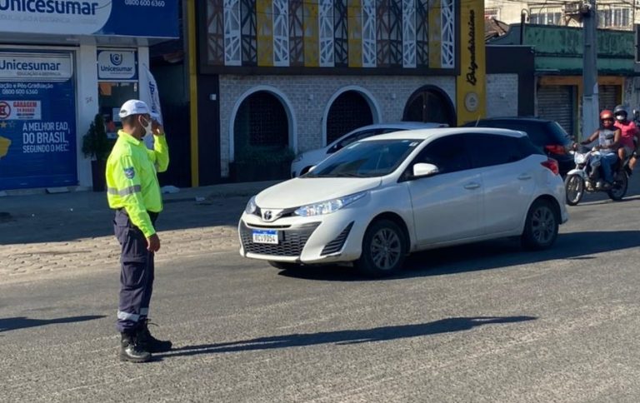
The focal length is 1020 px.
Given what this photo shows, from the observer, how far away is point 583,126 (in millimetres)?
27562

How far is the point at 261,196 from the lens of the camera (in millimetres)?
11508

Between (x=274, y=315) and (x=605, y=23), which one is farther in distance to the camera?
(x=605, y=23)

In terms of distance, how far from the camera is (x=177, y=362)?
760 centimetres

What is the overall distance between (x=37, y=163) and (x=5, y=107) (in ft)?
4.44

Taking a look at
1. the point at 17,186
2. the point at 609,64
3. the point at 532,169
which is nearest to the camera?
the point at 532,169

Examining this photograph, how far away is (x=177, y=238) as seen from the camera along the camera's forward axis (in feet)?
50.6

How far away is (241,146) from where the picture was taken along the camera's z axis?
82.3 ft

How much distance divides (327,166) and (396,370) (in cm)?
536

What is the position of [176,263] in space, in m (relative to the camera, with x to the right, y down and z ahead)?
(-1.84, 0.79, 13.04)

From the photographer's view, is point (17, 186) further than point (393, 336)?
Yes

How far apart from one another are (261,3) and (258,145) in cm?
353

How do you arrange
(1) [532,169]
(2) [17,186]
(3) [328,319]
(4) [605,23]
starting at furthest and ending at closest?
(4) [605,23] → (2) [17,186] → (1) [532,169] → (3) [328,319]

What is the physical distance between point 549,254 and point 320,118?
14.3 metres

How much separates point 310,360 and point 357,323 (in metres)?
1.33

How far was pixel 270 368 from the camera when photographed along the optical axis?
7398 mm

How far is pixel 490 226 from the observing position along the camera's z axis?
40.4 feet

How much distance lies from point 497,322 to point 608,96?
105 feet

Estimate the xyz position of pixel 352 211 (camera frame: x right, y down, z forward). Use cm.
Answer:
(34, 11, 1079)

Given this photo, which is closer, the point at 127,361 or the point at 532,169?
the point at 127,361

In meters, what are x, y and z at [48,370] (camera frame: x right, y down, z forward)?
(-1.97, 1.23, 7.41)

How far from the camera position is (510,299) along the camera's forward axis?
385 inches

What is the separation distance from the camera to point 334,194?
10945 millimetres
